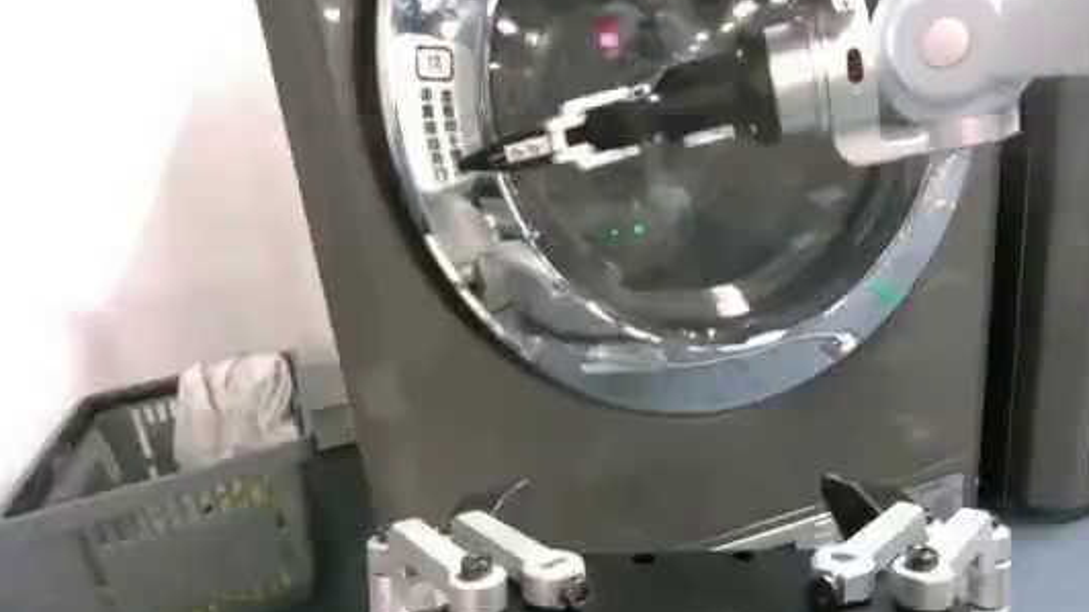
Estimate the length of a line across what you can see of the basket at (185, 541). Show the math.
Actual size ~ 37.8 cm
Opposite edges: (52, 446), (297, 599)
Apparent size = sqrt((297 - 52)**2 + (599 - 446)**2) = 289 px
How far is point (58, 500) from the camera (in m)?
0.81
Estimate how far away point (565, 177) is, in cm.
54.5
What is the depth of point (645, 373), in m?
0.55
